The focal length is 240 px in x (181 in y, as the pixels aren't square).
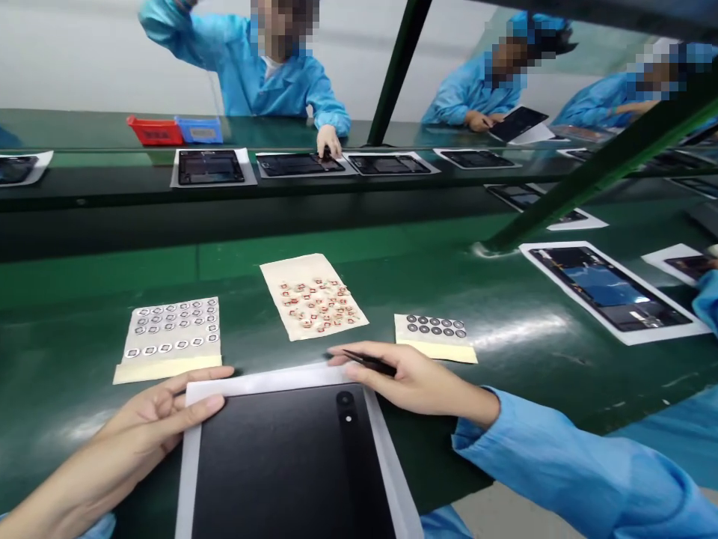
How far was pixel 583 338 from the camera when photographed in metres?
0.435

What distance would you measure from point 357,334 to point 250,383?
164mm

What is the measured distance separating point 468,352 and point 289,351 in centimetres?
25.5

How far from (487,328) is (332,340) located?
0.248 m

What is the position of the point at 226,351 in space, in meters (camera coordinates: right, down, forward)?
(-0.177, 0.144, 0.294)

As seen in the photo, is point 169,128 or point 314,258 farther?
point 169,128

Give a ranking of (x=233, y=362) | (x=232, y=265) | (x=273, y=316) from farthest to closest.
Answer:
1. (x=232, y=265)
2. (x=273, y=316)
3. (x=233, y=362)

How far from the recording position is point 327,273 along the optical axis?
41.7 centimetres

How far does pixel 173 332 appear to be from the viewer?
29.2 centimetres

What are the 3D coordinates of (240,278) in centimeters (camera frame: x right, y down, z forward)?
(-20.1, 1.9, 37.7)

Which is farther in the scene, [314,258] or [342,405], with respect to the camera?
[314,258]

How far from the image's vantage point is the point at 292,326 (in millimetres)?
334

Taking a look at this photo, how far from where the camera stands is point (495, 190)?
811mm

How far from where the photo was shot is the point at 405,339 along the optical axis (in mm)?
361

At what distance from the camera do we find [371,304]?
39.1 cm

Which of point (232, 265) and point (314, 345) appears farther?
point (232, 265)

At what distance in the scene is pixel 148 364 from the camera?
25.6 centimetres

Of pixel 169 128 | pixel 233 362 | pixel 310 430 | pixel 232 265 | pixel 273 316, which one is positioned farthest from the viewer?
pixel 169 128

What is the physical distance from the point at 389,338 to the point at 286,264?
0.768ft

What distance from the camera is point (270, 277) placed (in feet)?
1.273

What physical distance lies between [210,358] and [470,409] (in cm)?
29.3

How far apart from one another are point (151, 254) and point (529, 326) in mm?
665

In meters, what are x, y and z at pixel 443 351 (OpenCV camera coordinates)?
(0.117, 0.155, 0.359)
